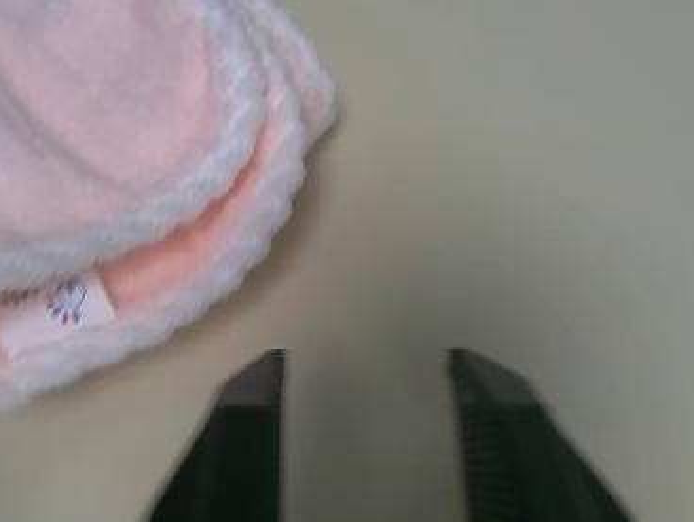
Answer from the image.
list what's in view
pink cloth with white edging and a label, two dark gripper fingers, plain pale surface
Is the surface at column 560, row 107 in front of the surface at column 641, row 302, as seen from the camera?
No
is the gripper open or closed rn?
The gripper is open, with a gap between its two fingers.
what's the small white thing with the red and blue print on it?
It looks like a fabric label on the pink cloth.
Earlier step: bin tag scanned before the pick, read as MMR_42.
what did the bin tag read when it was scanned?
MMR_42
